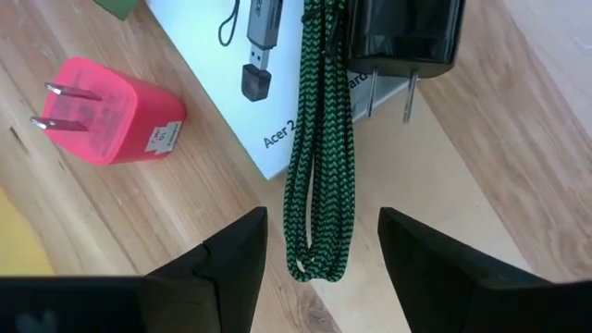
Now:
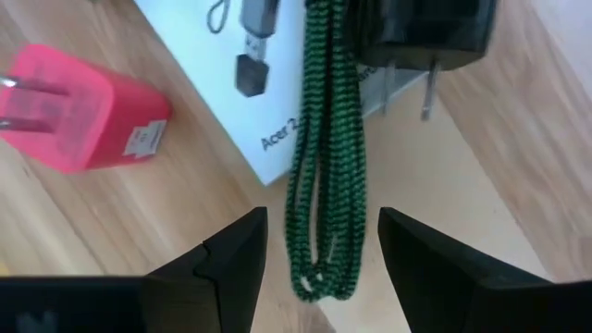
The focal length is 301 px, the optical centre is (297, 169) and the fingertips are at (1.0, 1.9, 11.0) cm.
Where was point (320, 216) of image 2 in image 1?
[315, 208]
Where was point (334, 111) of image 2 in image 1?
[325, 114]
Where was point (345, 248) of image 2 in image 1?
[333, 234]
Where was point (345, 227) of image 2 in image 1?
[335, 215]
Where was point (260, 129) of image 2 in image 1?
[263, 130]
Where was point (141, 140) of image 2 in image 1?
[160, 138]
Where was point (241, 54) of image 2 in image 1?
[247, 63]
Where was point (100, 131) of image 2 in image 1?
[126, 131]
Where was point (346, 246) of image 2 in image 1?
[334, 232]
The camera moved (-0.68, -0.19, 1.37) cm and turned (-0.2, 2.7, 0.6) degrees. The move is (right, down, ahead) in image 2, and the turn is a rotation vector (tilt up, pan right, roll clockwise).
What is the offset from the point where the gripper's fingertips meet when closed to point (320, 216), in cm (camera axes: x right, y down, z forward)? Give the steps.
Same point in image 1: (315, 208)
Lens distortion: small
Without the rotation = (315, 208) rotated by (0.2, -2.7, -0.6) degrees = (301, 207)
Parallax in x = 301 − 320 = -19 px
Pixels from centre = 301 − 297 = 4 px
Depth = (focal length × move right − pixels from centre × move ahead) ÷ parallax = (301 × (-0.68) − 4 × 1.37) ÷ (-19) = (-204.68 − 5.48) ÷ (-19) = -210.16 ÷ (-19) = 11.1 cm
Right of the camera = (x − centre x) × depth ÷ focal length = (320 − 297) × 11.1 ÷ 301 = 0.8 cm
Down from the camera = (y − centre y) × depth ÷ focal length = (216 − 169) × 11.1 ÷ 301 = 1.7 cm
From the fingertips = (right, down, depth) − fingertips = (0.8, 1.7, 11.1) − (1.0, 1.9, 11.0) = (-0.2, -0.2, 0.1) cm
Between the fingers? yes
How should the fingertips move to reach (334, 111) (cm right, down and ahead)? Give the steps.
Same point in image 1: (325, 114)
Lens distortion: small
Without the rotation = (325, 114) rotated by (0.2, -2.7, -0.6) degrees = (310, 113)
Parallax in x = 310 − 334 = -24 px
Pixels from centre = 310 − 297 = 13 px
Depth = (focal length × move right − pixels from centre × move ahead) ÷ parallax = (301 × (-0.68) − 13 × 1.37) ÷ (-24) = (-204.68 − 17.81) ÷ (-24) = -222.49 ÷ (-24) = 9.3 cm
Right of the camera = (x − centre x) × depth ÷ focal length = (334 − 297) × 9.3 ÷ 301 = 1.1 cm
Down from the camera = (y − centre y) × depth ÷ focal length = (111 − 169) × 9.3 ÷ 301 = -1.8 cm
From the fingertips = (right, down, depth) − fingertips = (1.1, -1.8, 9.3) − (1.0, 1.9, 11.0) = (0.1, -3.7, -1.7) cm
Between the fingers? no
